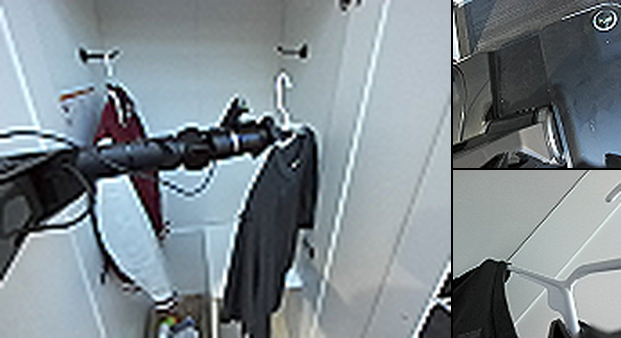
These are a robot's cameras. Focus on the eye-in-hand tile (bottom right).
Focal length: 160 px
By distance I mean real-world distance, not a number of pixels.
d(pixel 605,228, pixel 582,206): 7.1 cm
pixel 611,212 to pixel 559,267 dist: 17.0 cm
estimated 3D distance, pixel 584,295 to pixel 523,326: 15.5 cm
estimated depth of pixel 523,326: 35.4 cm
